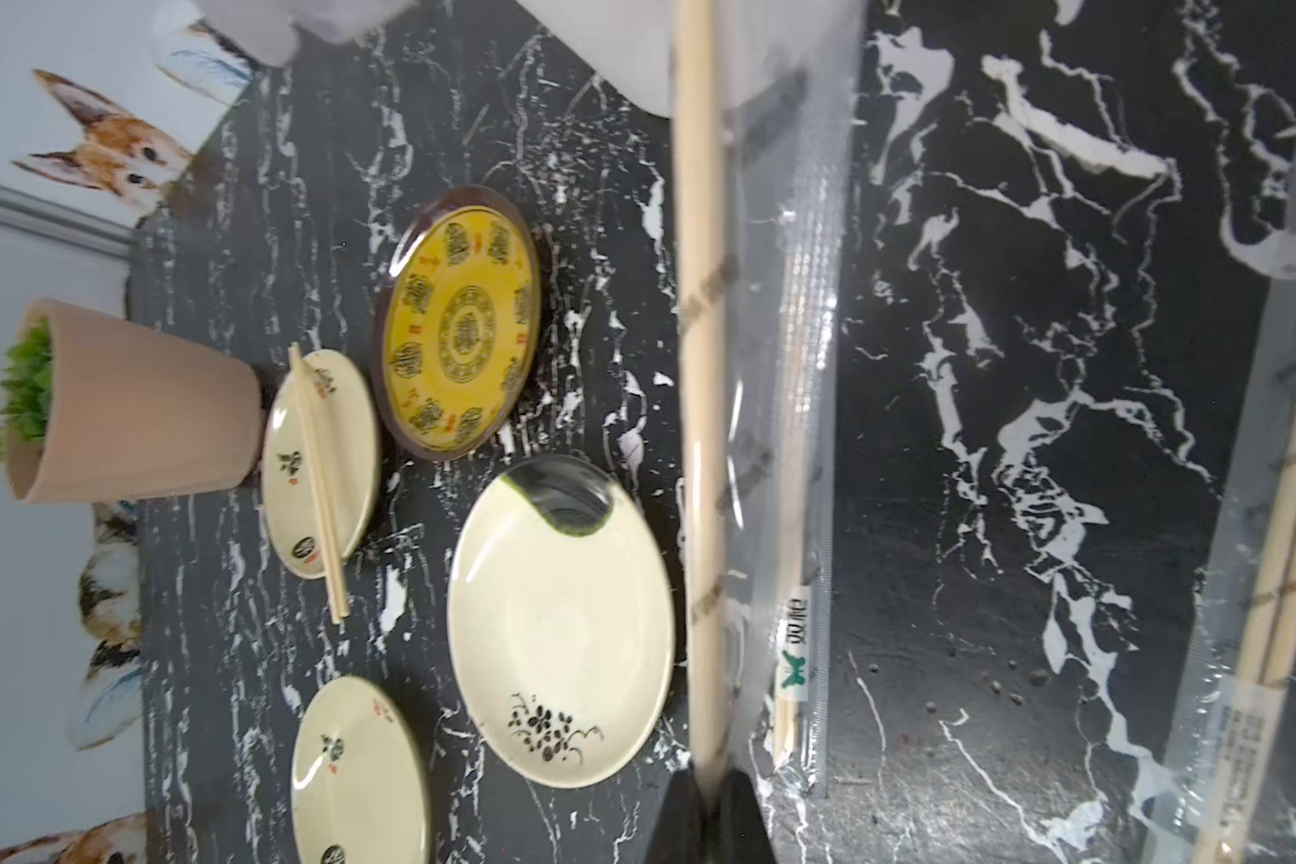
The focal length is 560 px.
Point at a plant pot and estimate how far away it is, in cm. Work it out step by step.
Position in the image: (154, 423)
Opposite edges: (122, 498), (149, 329)
Span in pixels = √((149 - 122)² + (498 - 329)²) = 171 px
Actual span ≈ 11.8 cm
Depth = focal length · actual span / span in pixels = 560 · 11.8 / 171 = 38.6 cm
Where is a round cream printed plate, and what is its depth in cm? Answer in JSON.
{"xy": [560, 604], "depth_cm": 28.8}
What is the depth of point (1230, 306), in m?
0.165
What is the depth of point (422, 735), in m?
0.347
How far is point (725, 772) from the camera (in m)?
0.081
